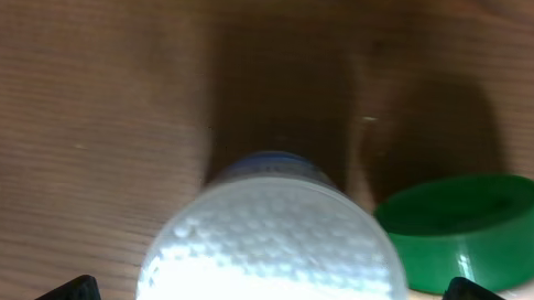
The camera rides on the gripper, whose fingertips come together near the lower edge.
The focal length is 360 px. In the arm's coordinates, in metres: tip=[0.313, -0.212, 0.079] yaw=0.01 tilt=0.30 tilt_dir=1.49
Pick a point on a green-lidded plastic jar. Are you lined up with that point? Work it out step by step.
Green-lidded plastic jar: at (467, 224)
Going straight down, the gripper lands at: (261, 209)
Offset right in the picture ≈ 0.071 m
Offset up in the picture ≈ 0.011 m, after correcting for the viewing angle (in raw pixels, the point is below the landing spot)
Picture right, in the arm's axes = (cos(yaw), sin(yaw)) = (cos(0.01), sin(0.01)) = (1.000, 0.010)
Picture up, in the arm's axes = (-sin(yaw), cos(yaw)) = (-0.010, 1.000)
Move = offset right * picture right + offset up * picture up = 0.071 * (1.000, 0.010) + 0.011 * (-0.010, 1.000) = (0.071, 0.012) m
Target = tip + move = (0.313, -0.212) + (0.071, 0.012) = (0.384, -0.200) m
Distance to move = sqrt(0.071^2 + 0.012^2) = 0.072 m
Lined up (within 0.02 m)? 0.072 >= 0.02, so no
